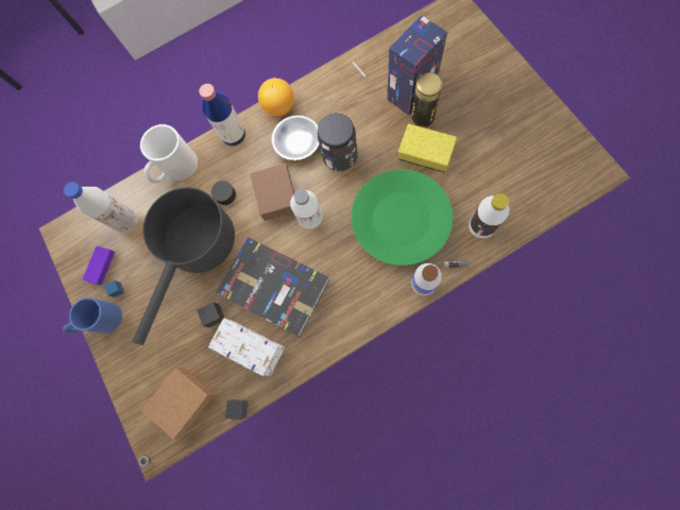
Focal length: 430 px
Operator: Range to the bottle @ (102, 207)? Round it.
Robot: 89 centimeters
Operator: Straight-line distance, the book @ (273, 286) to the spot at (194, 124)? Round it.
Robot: 122 centimeters
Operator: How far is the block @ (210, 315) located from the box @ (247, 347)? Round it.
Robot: 12 centimeters
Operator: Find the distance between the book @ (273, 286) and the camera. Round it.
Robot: 92 centimeters
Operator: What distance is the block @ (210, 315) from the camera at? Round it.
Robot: 91 centimeters
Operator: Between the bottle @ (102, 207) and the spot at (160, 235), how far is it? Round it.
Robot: 13 centimeters
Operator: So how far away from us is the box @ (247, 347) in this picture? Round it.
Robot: 85 centimeters
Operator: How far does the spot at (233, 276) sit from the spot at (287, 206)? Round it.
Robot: 19 centimeters
